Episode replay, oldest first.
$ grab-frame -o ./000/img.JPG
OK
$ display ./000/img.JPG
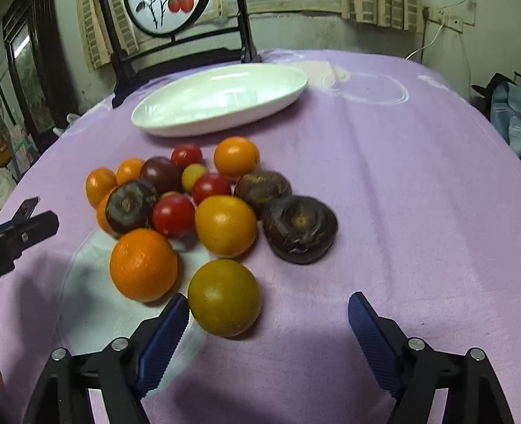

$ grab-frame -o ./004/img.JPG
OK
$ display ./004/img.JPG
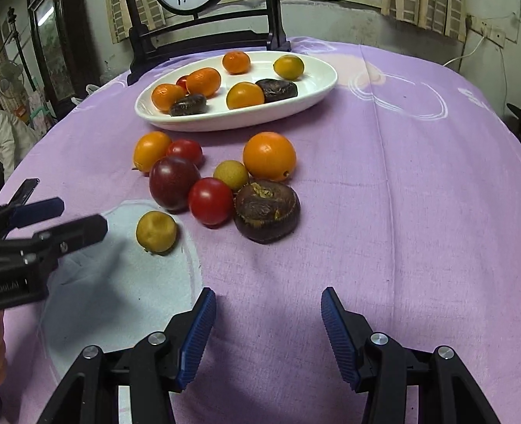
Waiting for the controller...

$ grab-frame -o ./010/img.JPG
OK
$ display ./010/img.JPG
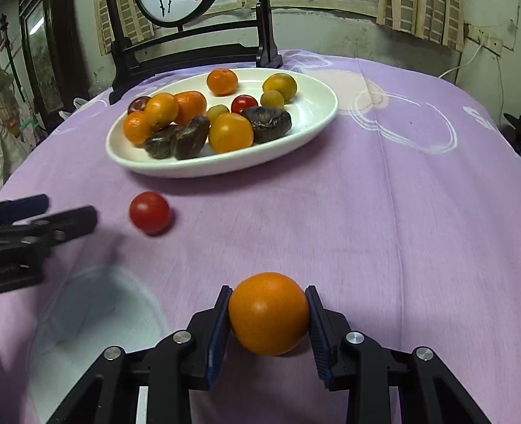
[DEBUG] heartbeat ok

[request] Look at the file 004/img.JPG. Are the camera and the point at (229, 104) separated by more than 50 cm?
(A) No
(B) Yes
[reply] (A)
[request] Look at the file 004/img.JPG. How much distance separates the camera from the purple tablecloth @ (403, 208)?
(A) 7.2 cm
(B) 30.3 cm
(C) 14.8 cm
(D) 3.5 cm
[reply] (C)
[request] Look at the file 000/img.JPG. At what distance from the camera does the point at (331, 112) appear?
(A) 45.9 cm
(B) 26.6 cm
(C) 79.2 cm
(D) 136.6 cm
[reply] (B)
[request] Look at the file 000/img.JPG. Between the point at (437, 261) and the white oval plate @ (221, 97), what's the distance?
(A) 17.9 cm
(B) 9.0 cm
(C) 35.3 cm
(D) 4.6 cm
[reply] (C)
